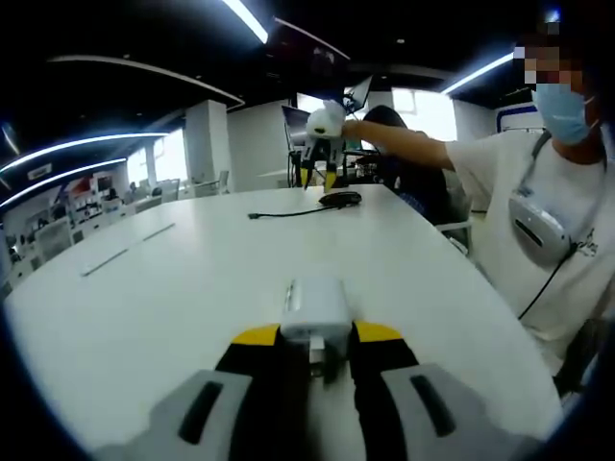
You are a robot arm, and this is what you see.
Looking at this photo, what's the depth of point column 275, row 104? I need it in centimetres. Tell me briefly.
Depth: 431.4 centimeters.
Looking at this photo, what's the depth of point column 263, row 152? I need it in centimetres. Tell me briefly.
Depth: 468.8 centimeters.
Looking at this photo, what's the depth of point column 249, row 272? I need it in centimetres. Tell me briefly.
Depth: 20.8 centimeters.
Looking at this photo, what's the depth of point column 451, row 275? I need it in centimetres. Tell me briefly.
Depth: 16.0 centimeters.
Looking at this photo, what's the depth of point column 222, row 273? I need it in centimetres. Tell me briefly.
Depth: 20.9 centimeters.
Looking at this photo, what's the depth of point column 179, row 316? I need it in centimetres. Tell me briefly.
Depth: 13.7 centimeters.
